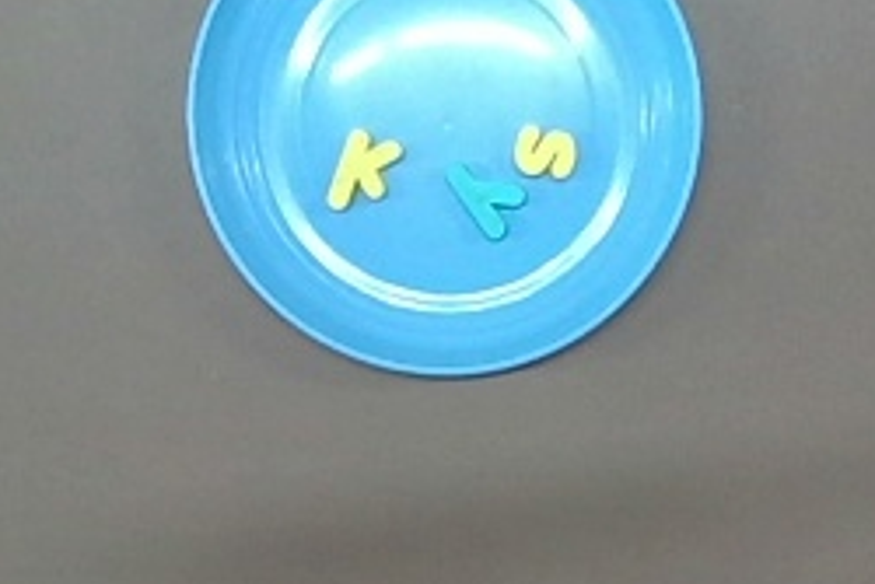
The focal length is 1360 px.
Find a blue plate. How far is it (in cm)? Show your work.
Location: (442, 78)
Edges: (190, 113), (698, 113)
Size in the image = 698 − 190 = 508 px
Actual size ≈ 19.7 cm
Distance = focal length × actual size ÷ size in the image = 1360 × 19.7 ÷ 508 = 52.7 cm
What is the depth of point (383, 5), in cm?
53.3
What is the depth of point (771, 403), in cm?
56.3
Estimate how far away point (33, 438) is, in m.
0.563
